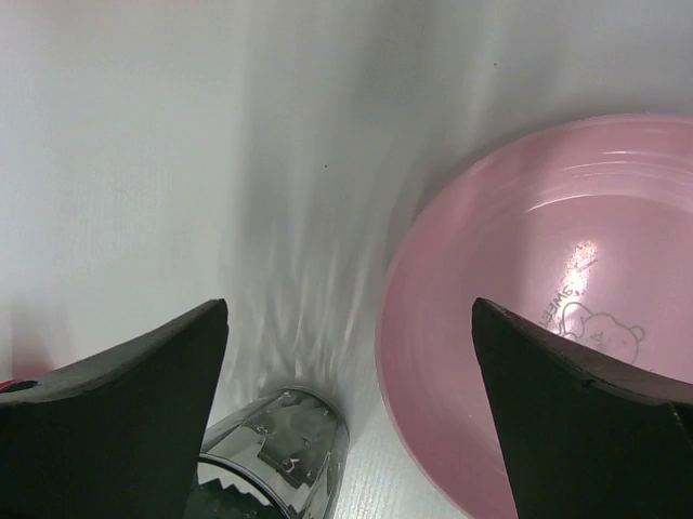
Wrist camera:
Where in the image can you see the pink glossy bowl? (541, 303)
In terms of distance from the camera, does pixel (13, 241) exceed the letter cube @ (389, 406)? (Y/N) letter cube not visible
